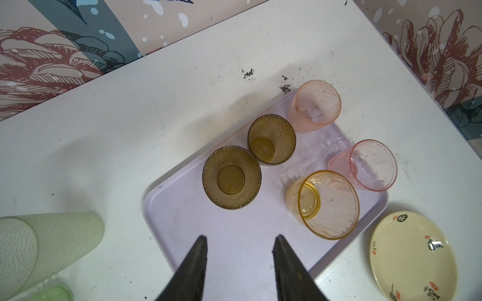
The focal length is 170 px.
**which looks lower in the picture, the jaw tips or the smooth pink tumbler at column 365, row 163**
the jaw tips

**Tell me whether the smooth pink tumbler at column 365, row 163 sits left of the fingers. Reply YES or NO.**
NO

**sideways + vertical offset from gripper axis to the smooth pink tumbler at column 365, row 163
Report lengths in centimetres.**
right 23.1, then down 7.6

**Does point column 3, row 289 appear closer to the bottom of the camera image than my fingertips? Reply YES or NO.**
YES

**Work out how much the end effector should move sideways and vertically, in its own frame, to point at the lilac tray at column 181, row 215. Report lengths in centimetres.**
left 9.9, then down 14.6

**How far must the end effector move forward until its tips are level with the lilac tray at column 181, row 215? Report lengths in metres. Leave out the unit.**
0.154

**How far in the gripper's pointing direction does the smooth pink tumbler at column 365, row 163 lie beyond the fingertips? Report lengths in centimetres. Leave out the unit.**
19.8

